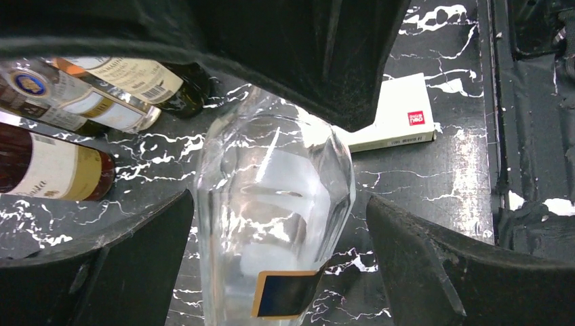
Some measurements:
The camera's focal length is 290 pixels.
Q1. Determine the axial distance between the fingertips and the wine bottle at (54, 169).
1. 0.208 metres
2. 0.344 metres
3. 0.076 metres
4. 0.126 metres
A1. 4. 0.126 metres

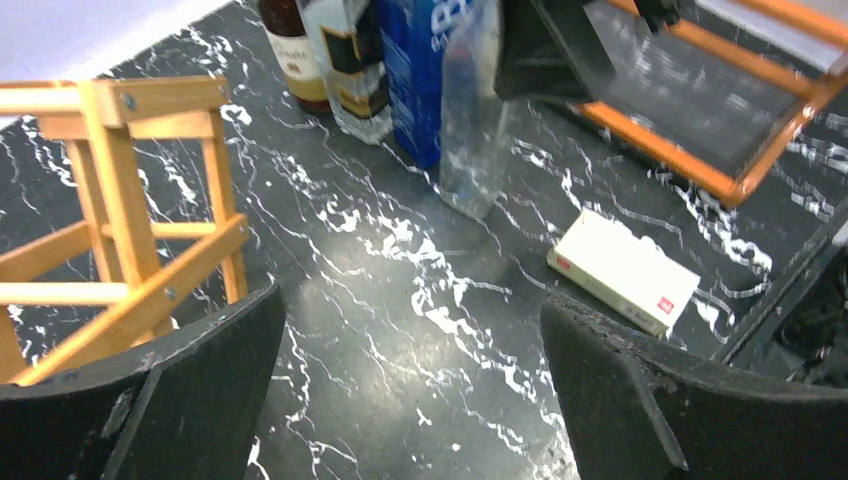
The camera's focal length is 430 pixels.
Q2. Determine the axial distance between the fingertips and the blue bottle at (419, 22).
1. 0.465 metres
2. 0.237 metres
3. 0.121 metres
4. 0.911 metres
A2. 2. 0.237 metres

